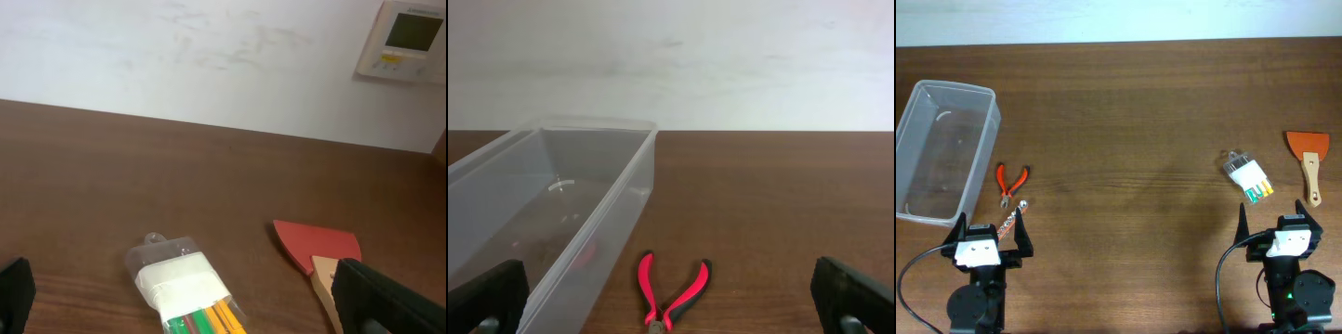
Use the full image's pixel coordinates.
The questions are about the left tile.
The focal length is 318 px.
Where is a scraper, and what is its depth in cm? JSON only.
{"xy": [318, 248], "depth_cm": 34.6}
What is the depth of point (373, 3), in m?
0.53
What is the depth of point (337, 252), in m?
0.34
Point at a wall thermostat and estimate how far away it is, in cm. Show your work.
Location: (416, 38)
Edge pixels: (401, 79), (413, 3)
Apparent size = sqrt((413 - 401)^2 + (79 - 3)^2) = 77 px
Actual size ≈ 12.8 cm
Distance from the camera = focal length * actual size / apparent size = 318 * 12.8 / 77 = 52.9 cm
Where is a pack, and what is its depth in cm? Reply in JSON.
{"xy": [184, 287], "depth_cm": 25.6}
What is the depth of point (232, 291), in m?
0.30
